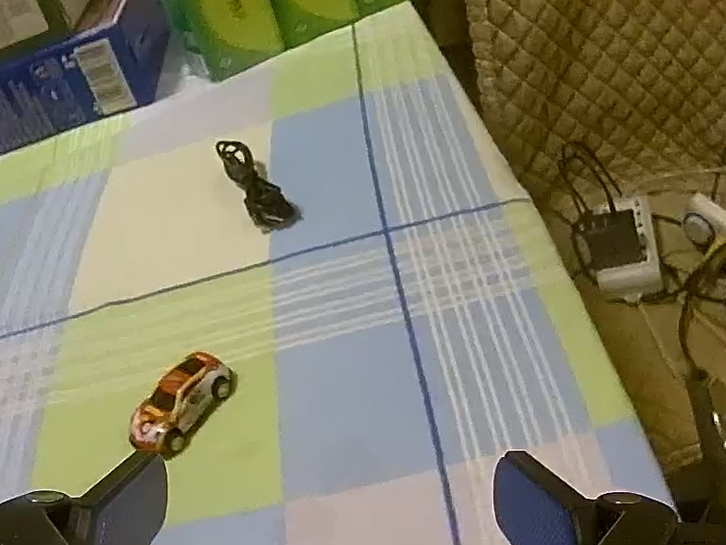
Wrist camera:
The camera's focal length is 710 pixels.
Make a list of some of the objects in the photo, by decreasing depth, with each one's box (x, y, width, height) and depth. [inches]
1. black power adapter: [580, 209, 67, 69]; 29.8 in
2. white power strip: [586, 195, 78, 107]; 29.0 in
3. black cable bundle: [216, 140, 84, 89]; 18.2 in
4. orange toy car: [130, 351, 105, 105]; 13.9 in

